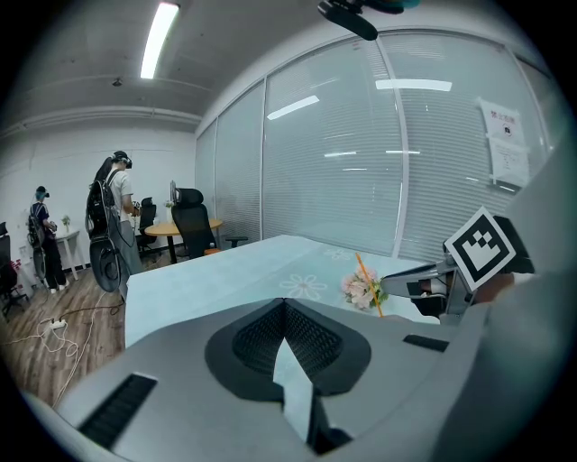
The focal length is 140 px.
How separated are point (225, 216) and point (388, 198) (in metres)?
1.802

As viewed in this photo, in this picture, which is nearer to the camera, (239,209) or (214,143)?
(239,209)

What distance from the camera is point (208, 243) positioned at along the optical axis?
1214mm

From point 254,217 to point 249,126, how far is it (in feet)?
3.253

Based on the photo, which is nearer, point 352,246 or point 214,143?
point 352,246

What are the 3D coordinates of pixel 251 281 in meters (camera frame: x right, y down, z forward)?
(-0.126, 0.176, 0.458)

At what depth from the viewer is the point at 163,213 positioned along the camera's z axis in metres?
2.238

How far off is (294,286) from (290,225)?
0.699 meters

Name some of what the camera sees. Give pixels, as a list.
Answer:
- stick [361, 263]
- round table [176, 229]

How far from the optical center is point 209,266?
0.532 metres

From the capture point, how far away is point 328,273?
0.523 m

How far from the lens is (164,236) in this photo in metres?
2.380

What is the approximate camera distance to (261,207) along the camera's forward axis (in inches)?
50.27

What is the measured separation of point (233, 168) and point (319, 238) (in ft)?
4.281

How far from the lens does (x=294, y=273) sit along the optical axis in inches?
20.51

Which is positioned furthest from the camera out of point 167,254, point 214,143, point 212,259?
point 167,254

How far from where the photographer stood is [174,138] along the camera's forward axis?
2.088 m

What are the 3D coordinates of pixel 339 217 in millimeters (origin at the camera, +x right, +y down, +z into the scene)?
(334, -86, 843)
